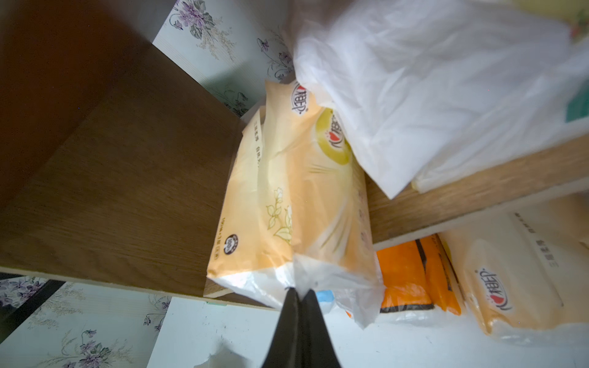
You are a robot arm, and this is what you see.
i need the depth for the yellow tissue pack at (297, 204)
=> The yellow tissue pack at (297, 204) sits 0.095 m from the camera.
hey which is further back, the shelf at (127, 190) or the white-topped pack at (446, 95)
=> Checking the shelf at (127, 190) against the white-topped pack at (446, 95), the farther from the camera turns out to be the shelf.
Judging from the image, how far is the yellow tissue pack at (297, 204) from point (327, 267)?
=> The real-world distance between the yellow tissue pack at (297, 204) and point (327, 267) is approximately 0.029 m.
